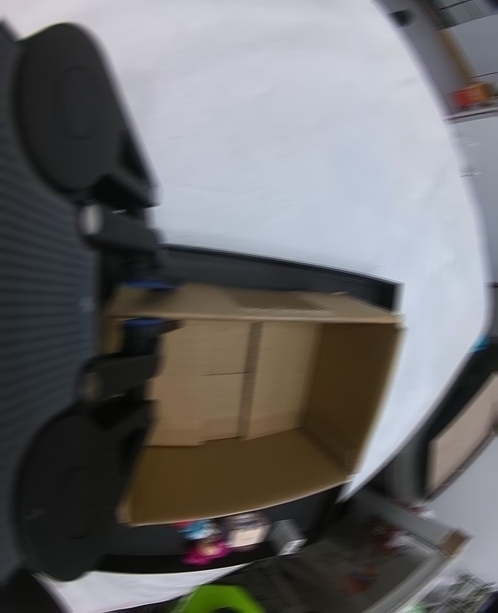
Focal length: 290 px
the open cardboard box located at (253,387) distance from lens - 23.9 cm
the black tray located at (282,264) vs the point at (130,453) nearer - The point at (130,453)
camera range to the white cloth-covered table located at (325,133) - 25.8 cm
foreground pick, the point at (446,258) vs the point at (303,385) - The point at (303,385)
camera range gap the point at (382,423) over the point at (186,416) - 14.7 cm
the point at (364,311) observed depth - 17.8 cm
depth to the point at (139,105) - 18.6 cm
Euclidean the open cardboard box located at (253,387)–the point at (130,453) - 17.0 cm
